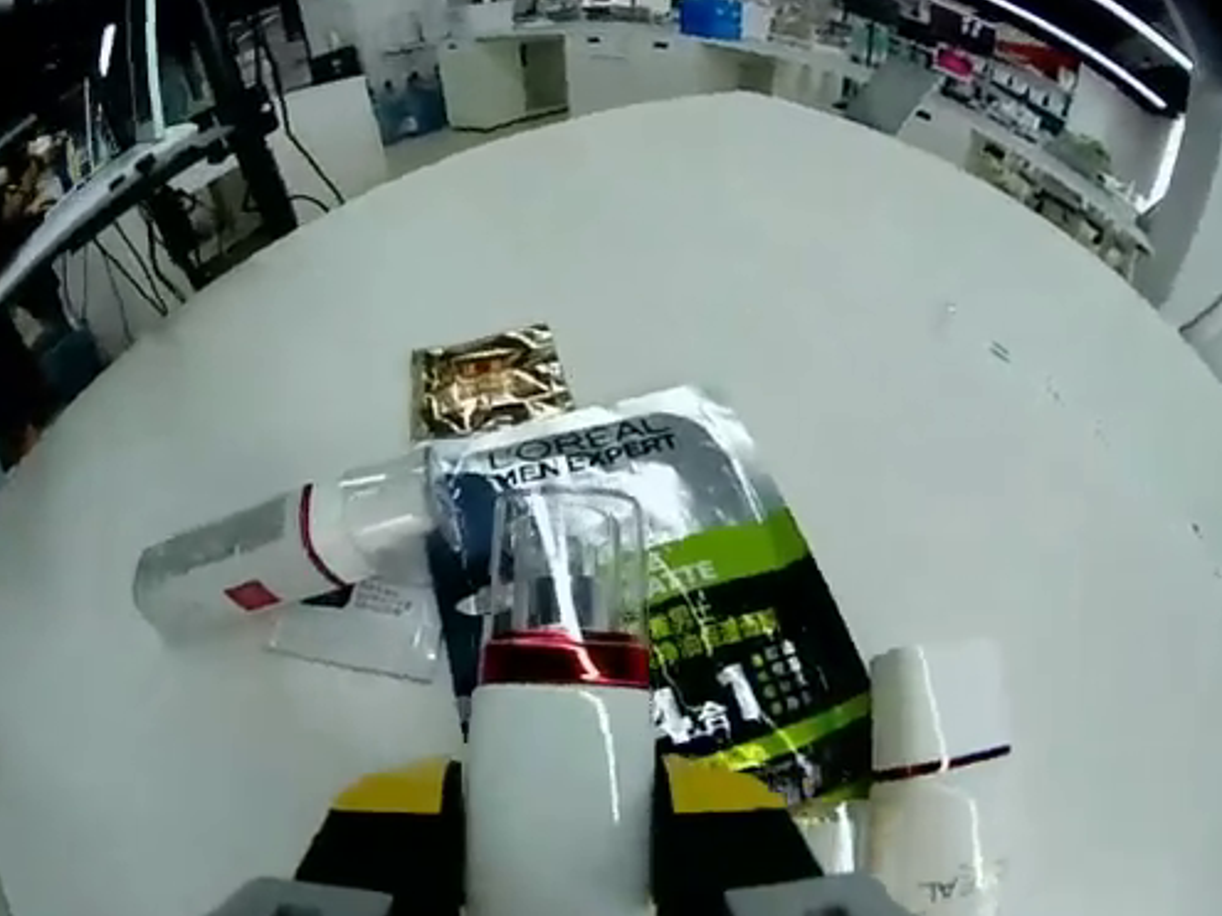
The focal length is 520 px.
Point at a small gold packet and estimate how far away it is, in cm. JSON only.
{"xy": [497, 381], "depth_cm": 20.6}
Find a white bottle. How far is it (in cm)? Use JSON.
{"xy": [319, 537], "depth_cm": 13.7}
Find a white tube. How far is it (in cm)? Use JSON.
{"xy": [534, 759], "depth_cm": 8.8}
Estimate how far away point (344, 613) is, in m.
0.157
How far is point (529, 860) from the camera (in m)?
0.081
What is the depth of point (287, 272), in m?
0.294
